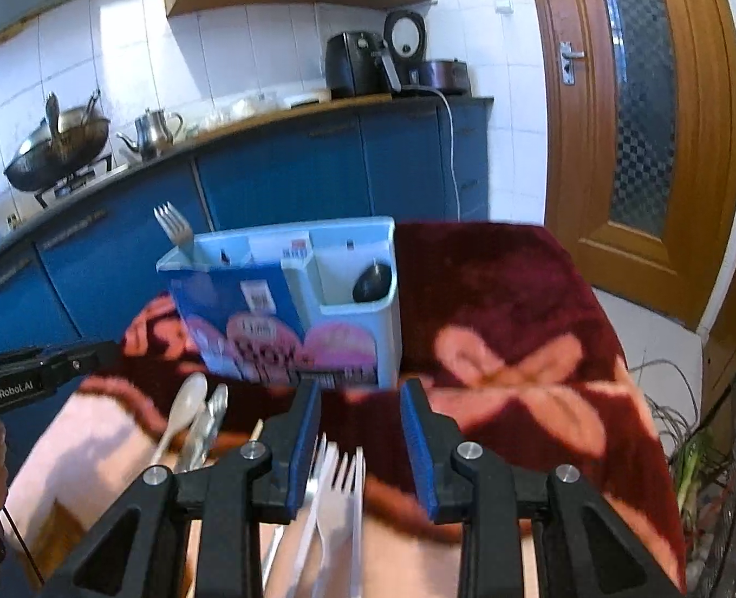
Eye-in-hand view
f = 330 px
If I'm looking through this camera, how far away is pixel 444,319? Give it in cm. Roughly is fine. About 31 centimeters from the camera.
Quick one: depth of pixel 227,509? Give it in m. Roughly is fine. 0.05 meters or so.
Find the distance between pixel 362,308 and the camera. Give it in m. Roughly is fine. It's roughly 0.21 meters from the lens.
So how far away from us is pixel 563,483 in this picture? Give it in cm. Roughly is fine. Its depth is about 6 centimeters.
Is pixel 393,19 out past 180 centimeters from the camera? No
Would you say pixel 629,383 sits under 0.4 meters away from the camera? Yes
